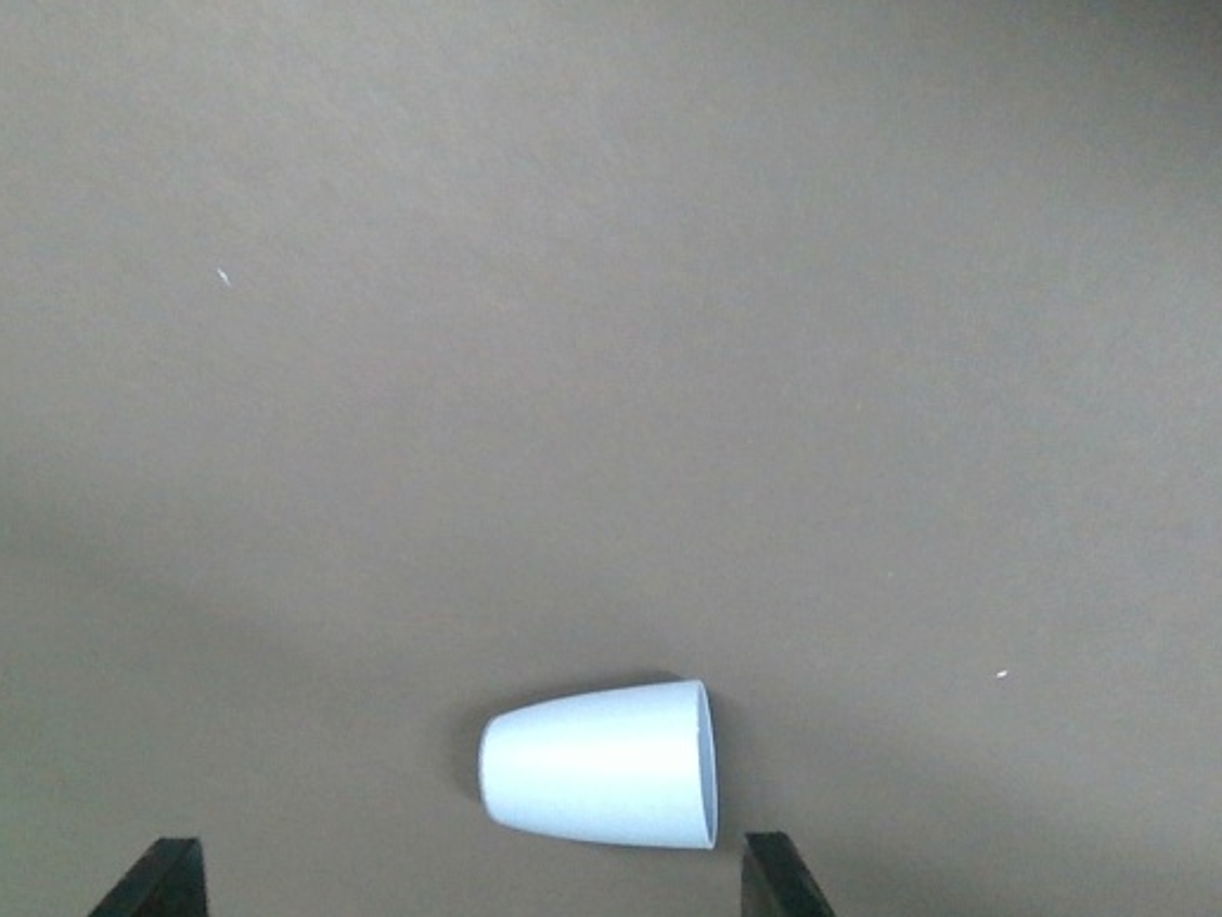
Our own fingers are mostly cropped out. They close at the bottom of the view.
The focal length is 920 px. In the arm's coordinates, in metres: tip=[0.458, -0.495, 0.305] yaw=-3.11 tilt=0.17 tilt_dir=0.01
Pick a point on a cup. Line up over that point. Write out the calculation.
Cup: at (597, 771)
Spot straight below the gripper: (617, 617)
Offset right in the image ≈ -0.005 m
Offset up in the image ≈ -0.061 m
Image right, in the arm's axes = (cos(yaw), sin(yaw)) = (cos(-3.11), sin(-3.11)) = (-1.000, -0.032)
Image up, in the arm's axes = (-sin(yaw), cos(yaw)) = (0.032, -1.000)
Move = offset right × image right + offset up × image up = -0.005 × (-1.000, -0.032) + (-0.061) × (0.032, -1.000) = (0.003, 0.061) m
New position = tip + move = (0.458, -0.495) + (0.003, 0.061) = (0.461, -0.434) m
Length of the move = √(0.003² + 0.061²) = 0.061 m
Lined up to begin with (within 0.02 m)? 0.061 ≥ 0.02, so no
